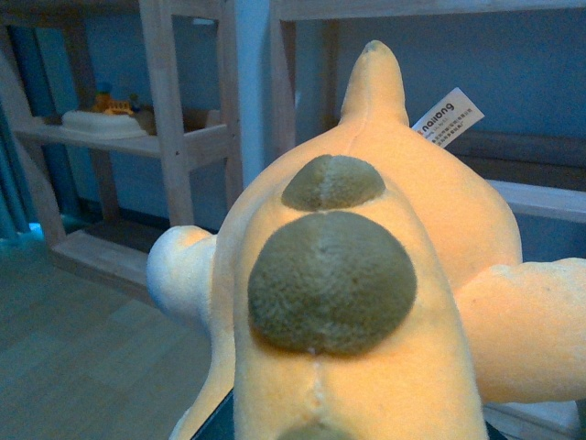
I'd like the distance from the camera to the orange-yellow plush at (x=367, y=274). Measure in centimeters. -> About 6 cm.
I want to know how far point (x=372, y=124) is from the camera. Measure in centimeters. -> About 13 cm.
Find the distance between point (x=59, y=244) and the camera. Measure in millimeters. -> About 1264 mm.
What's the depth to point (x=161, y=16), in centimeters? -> About 67 cm.
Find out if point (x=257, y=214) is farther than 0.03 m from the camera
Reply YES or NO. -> YES.
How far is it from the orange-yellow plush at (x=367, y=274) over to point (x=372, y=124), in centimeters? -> About 9 cm.
